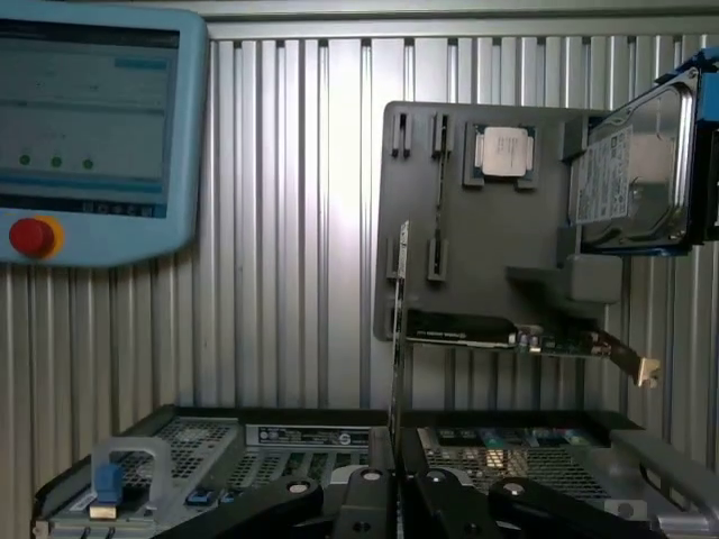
(1) Say the depth of point (297, 364). Reply in plain English.
Solution: The depth is 0.415 metres.
(2) the depth at point (223, 385)? Reply in plain English.
Solution: It's roughly 0.417 metres from the lens.
(3) What distance separates point (194, 487) from the camera? Reply in plain English.
Solution: 0.290 metres or so.
(4) What's the depth to point (699, 449)? Reply in plain English.
Solution: It's roughly 0.406 metres from the lens.
(5) What distance separates point (639, 338) from the camera? Reply in plain English.
Solution: About 0.407 metres.
(6) Need depth of point (566, 175) from the camera. Reply in plain English.
Solution: About 0.392 metres from the camera.
(7) At what distance from the camera does point (123, 166) appear? Reply in plain English.
Solution: I'd say 0.380 metres.
